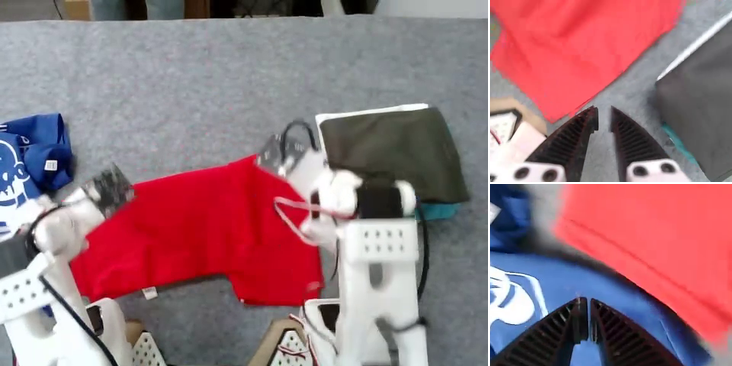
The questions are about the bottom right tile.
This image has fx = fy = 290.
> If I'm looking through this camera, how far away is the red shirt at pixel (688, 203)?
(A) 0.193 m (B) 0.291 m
A
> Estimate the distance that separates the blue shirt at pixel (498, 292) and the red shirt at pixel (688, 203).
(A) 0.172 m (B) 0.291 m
A
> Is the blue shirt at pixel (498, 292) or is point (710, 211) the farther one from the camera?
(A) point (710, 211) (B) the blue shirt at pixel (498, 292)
B
